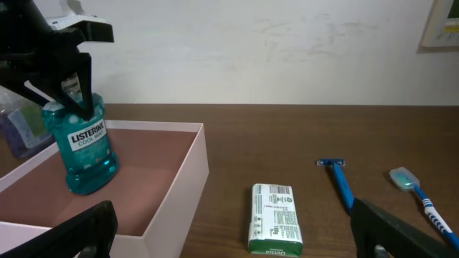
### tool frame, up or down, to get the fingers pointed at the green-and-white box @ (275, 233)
down

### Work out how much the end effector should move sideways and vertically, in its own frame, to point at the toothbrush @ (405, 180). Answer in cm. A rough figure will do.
right: 25 centimeters, then down: 13 centimeters

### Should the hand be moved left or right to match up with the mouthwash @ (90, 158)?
left

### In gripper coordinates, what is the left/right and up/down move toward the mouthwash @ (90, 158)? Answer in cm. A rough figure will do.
left: 19 centimeters, then down: 10 centimeters

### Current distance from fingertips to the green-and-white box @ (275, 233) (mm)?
~179 millimeters

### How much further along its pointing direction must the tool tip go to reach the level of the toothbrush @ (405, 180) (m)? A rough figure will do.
~0.20 meters

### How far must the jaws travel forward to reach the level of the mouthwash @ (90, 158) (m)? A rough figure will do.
~0.19 meters

